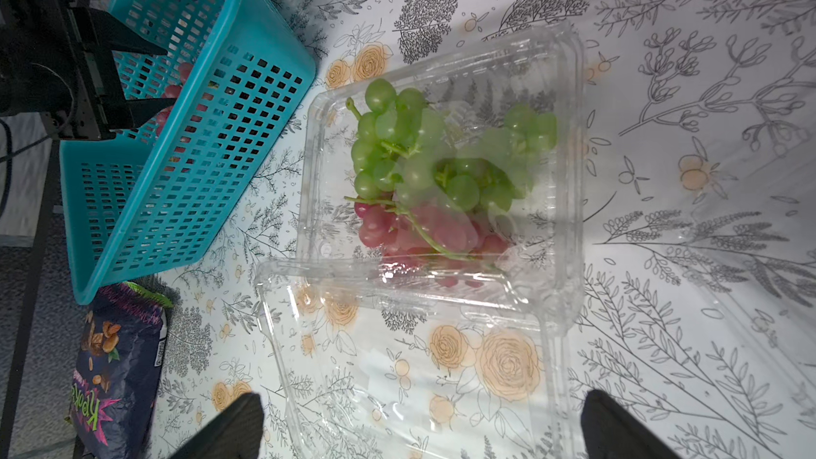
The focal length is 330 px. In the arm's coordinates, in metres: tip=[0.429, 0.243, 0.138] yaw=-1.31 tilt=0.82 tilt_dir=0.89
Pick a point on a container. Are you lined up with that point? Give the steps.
Container: at (428, 416)
Spot straight below the gripper: (528, 345)
Offset right in the image ≈ -0.071 m
Offset up in the image ≈ -0.052 m
Image right, in the arm's axes = (cos(yaw), sin(yaw)) = (cos(-1.31), sin(-1.31)) = (0.258, -0.966)
Image up, in the arm's axes = (-sin(yaw), cos(yaw)) = (0.966, 0.258)
Move = offset right × image right + offset up × image up = -0.071 × (0.258, -0.966) + (-0.052) × (0.966, 0.258) = (-0.069, 0.055) m
Goal = tip + move = (0.429, 0.243) + (-0.069, 0.055) = (0.360, 0.298) m
Length of the move = √((-0.069)² + 0.055²) = 0.088 m
Lined up (within 0.02 m)? 0.088 ≥ 0.02, so no
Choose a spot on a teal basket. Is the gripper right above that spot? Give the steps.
Teal basket: at (152, 193)
Spot straight below the gripper: (528, 345)
Offset right in the image ≈ -0.294 m
Offset up in the image ≈ 0.105 m
Image right, in the arm's axes = (cos(yaw), sin(yaw)) = (cos(-1.31), sin(-1.31)) = (0.258, -0.966)
Image up, in the arm's axes = (-sin(yaw), cos(yaw)) = (0.966, 0.258)
Move = offset right × image right + offset up × image up = -0.294 × (0.258, -0.966) + 0.105 × (0.966, 0.258) = (0.026, 0.311) m
Goal = tip + move = (0.429, 0.243) + (0.026, 0.311) = (0.455, 0.554) m
Length of the move = √(0.026² + 0.311²) = 0.312 m
Lined up (within 0.02 m)? 0.312 ≥ 0.02, so no
